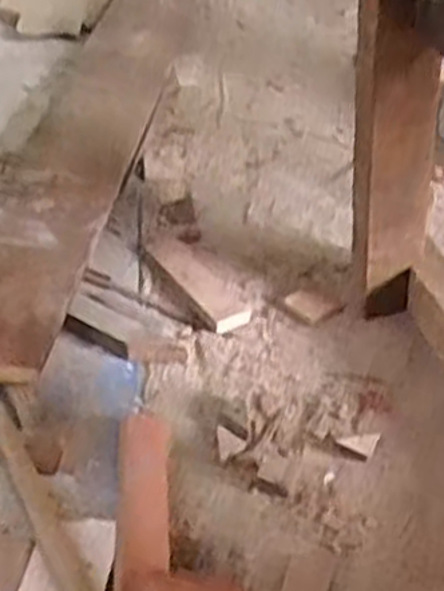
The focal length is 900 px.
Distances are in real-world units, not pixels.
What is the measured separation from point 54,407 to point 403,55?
15.70 inches

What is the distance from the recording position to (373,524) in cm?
66.8

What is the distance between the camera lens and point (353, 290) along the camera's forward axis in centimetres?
86.0

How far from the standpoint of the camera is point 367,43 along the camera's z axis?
0.667m

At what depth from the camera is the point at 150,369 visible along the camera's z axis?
80.6 cm

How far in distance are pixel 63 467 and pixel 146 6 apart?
84.7 cm

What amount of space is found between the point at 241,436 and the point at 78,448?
131 millimetres

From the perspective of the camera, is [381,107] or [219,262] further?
[219,262]

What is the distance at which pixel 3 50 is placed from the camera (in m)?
1.303

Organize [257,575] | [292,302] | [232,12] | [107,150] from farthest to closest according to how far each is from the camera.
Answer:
[232,12] → [107,150] → [292,302] → [257,575]

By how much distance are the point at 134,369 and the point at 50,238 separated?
6.66 inches

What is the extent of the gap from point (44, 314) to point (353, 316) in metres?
0.279

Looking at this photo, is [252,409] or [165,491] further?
[252,409]

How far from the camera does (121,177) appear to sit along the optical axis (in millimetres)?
981

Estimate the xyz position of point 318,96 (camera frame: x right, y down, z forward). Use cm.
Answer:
(12.8, -25.9, 117.8)

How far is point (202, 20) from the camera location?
1367 mm

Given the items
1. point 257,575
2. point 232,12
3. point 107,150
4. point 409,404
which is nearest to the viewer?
point 257,575

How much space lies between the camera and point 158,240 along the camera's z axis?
94.7 centimetres

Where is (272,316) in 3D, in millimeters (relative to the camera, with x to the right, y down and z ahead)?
(49, 20, 863)

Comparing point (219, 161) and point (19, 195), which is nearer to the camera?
point (19, 195)

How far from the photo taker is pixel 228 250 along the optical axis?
941 mm

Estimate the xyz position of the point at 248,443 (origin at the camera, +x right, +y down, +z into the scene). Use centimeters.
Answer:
(2.2, 12.1, 73.8)

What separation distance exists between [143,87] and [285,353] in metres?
0.499
